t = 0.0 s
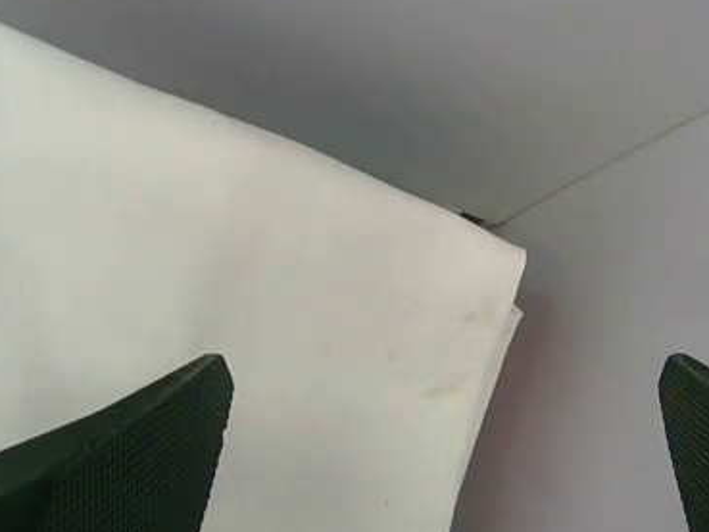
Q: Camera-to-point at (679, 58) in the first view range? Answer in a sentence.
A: The distance from the camera to the point at (679, 58) in the first view comes out to 10.3 inches.
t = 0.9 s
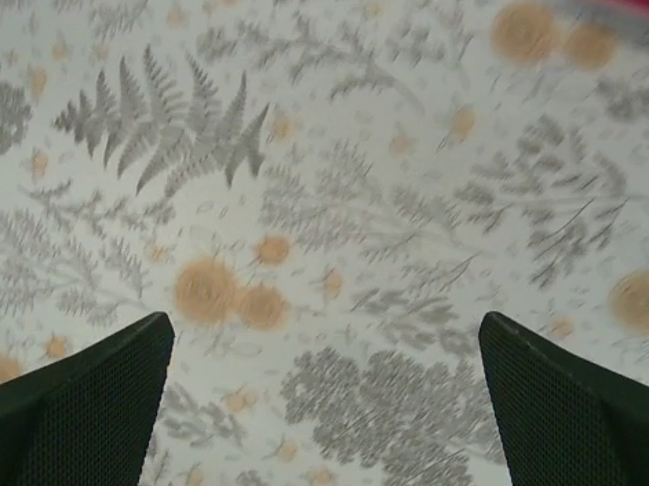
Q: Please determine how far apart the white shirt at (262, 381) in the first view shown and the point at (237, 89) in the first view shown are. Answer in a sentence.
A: The Euclidean distance from the white shirt at (262, 381) in the first view shown to the point at (237, 89) in the first view shown measures 5.6 inches.
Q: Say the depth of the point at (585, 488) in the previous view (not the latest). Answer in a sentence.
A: The point at (585, 488) in the previous view (not the latest) has a depth from the camera of 11.8 inches.
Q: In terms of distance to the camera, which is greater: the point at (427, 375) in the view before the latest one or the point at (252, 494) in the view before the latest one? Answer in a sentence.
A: Comparing the point at (252, 494) in the view before the latest one and the point at (427, 375) in the view before the latest one, the more distant object is the point at (427, 375) in the view before the latest one.
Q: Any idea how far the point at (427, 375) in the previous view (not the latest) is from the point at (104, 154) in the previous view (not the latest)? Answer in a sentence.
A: The point at (427, 375) in the previous view (not the latest) and the point at (104, 154) in the previous view (not the latest) are 5.6 inches apart.
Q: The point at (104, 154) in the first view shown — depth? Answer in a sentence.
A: The distance from the camera to the point at (104, 154) in the first view shown is 10.4 inches.
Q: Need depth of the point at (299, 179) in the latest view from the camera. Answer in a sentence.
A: The photo places the point at (299, 179) in the latest view at a depth of 14.1 inches.
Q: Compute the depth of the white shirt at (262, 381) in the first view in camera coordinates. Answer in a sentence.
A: In camera coordinates, the white shirt at (262, 381) in the first view has a depth of 10.6 inches.
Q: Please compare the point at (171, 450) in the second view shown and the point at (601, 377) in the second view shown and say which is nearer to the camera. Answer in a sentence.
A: In the comparison between the point at (171, 450) in the second view shown and the point at (601, 377) in the second view shown, the closer to the camera is the point at (601, 377) in the second view shown.
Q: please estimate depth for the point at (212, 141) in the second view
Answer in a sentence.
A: The depth at the point at (212, 141) in the second view is 14.5 inches.
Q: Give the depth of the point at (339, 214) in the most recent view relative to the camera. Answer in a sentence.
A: The point at (339, 214) in the most recent view has a depth from the camera of 13.9 inches.
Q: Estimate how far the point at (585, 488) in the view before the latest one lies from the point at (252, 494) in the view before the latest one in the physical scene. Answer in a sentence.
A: The straight-line distance between the point at (252, 494) in the view before the latest one and the point at (585, 488) in the view before the latest one is 5.3 inches.
